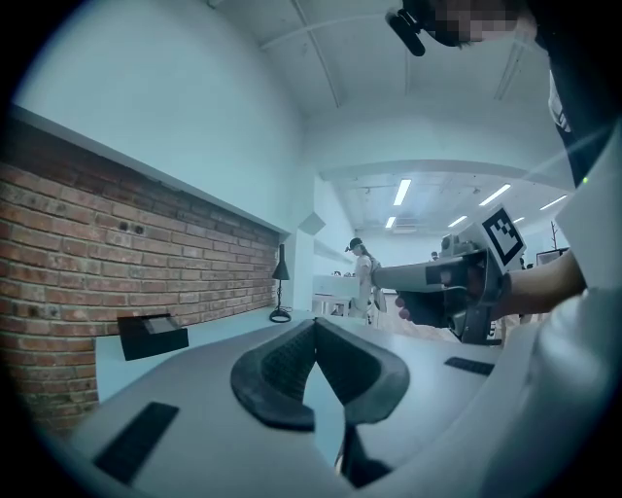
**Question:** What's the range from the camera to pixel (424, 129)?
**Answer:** Roughly 42in.

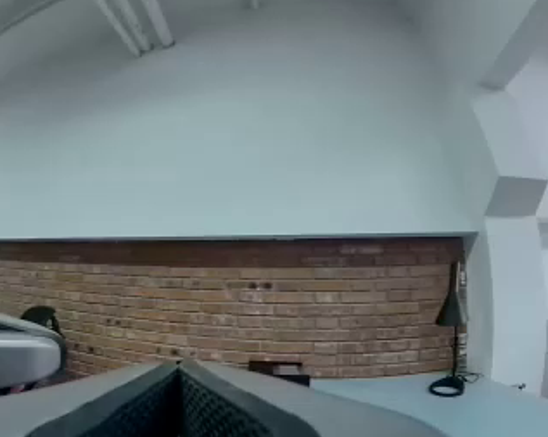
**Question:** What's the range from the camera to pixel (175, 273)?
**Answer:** Roughly 50in.

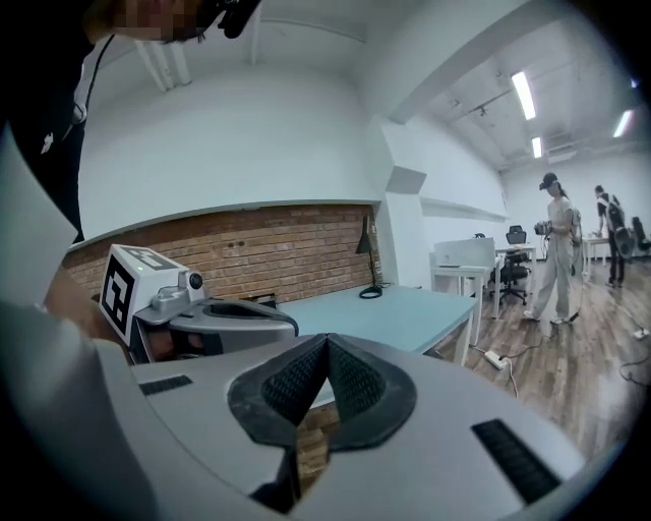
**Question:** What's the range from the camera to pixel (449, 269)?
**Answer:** Roughly 51in.

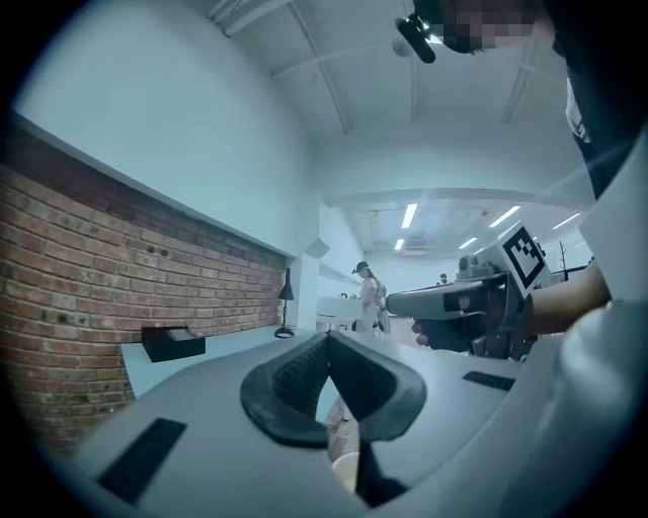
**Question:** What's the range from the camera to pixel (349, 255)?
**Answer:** Roughly 153in.

